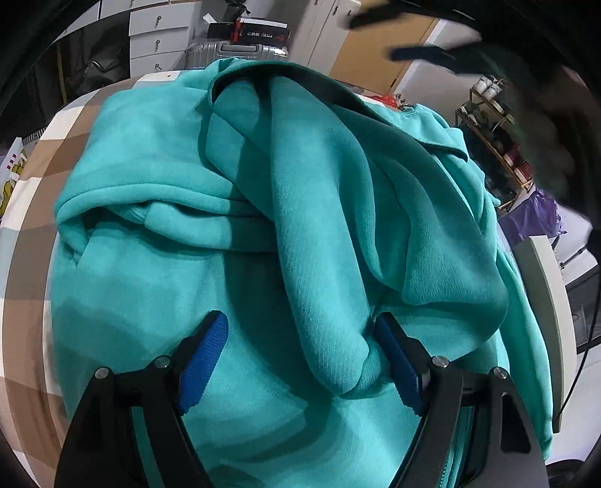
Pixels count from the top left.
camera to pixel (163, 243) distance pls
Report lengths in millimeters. Roughly 117 millimeters
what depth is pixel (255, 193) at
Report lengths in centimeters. Roughly 11.0 centimeters
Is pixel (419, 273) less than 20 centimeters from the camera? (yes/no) Yes
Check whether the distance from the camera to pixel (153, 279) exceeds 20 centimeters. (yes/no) No
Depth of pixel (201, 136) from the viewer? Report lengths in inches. Roughly 4.9 inches
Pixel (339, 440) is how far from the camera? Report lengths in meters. Roughly 0.093 meters
